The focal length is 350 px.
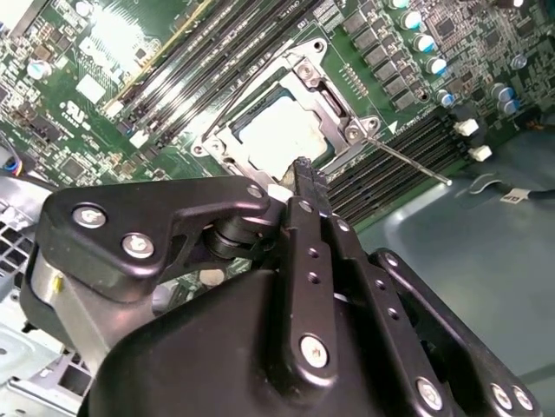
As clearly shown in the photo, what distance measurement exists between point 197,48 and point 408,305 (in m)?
0.163

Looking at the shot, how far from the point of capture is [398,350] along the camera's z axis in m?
0.070

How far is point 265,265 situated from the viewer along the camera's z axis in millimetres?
103

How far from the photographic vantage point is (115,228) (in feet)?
0.237

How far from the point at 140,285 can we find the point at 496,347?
14.7 cm

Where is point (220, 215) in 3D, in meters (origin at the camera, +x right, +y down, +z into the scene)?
(-0.016, 0.003, 0.099)

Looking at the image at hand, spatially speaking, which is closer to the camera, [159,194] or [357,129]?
[159,194]

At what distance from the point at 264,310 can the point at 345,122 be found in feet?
0.512

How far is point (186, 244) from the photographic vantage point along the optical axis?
96 mm

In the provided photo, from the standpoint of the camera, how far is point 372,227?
24.5cm

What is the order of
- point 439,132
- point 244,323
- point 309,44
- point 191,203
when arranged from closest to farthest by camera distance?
point 244,323 → point 191,203 → point 309,44 → point 439,132

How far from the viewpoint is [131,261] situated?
0.219 feet

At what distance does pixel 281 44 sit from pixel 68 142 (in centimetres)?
14.5

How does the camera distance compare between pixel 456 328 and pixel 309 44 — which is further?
pixel 309 44

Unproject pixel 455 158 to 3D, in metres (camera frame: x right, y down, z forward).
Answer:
(0.114, -0.030, 0.217)

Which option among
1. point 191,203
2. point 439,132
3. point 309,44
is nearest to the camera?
point 191,203

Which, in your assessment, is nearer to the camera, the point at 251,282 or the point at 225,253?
the point at 251,282

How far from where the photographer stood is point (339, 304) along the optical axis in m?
0.090

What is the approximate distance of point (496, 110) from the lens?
0.668 feet

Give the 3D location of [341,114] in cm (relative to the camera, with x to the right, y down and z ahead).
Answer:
(3.8, -5.5, 20.3)

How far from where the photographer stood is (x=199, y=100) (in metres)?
0.199

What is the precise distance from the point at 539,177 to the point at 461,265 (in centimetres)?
6.4

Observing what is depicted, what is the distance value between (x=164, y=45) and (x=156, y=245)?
14.9 centimetres
